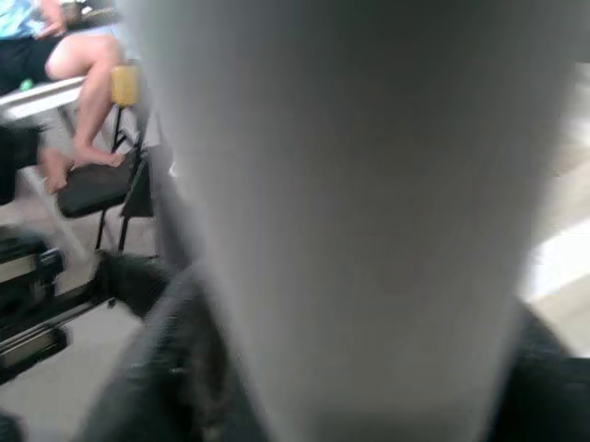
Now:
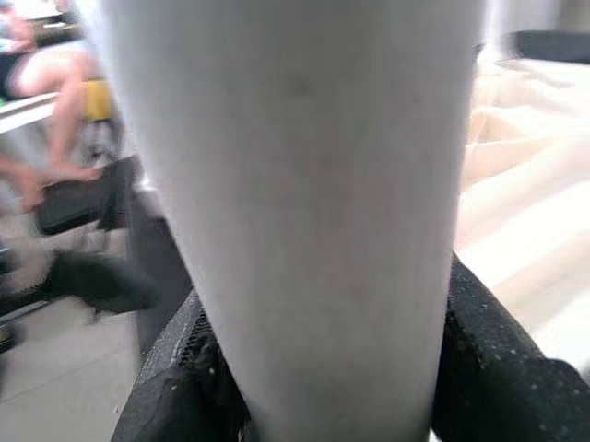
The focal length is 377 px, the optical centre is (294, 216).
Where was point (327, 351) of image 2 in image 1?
out of view
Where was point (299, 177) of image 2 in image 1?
out of view
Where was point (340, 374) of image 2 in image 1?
out of view
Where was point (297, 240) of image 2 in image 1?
out of view
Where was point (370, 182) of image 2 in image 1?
out of view
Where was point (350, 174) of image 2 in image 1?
out of view
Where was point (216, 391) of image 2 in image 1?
on the gripper
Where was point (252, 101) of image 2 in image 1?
out of view
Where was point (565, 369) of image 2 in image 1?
on the gripper
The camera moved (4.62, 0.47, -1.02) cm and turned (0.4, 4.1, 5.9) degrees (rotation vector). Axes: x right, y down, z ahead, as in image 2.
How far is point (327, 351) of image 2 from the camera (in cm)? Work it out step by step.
Match in image 1: out of view, so can't triangulate
Estimated depth ≈ 5.2 cm
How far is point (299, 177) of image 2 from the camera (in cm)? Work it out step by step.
Match in image 1: out of view, so can't triangulate
Estimated depth ≈ 4.6 cm
